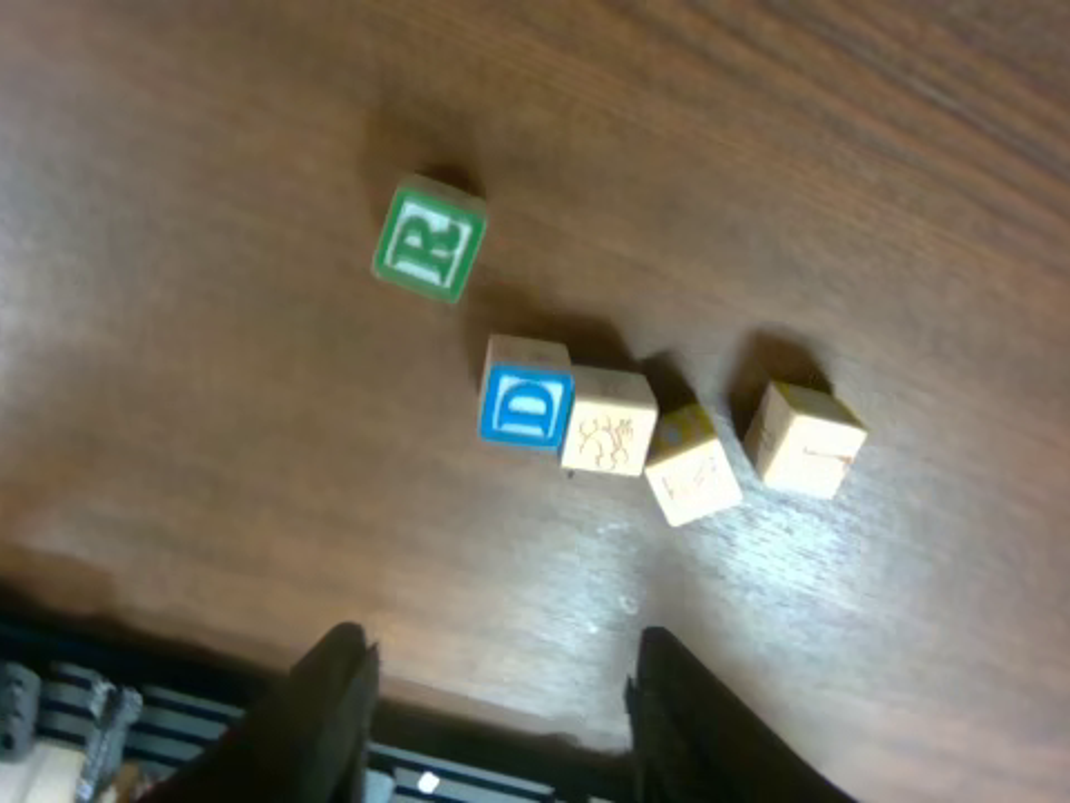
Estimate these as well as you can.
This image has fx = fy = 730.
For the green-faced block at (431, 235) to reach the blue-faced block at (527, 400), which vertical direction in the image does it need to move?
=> down
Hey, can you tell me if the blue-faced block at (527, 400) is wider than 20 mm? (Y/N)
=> Y
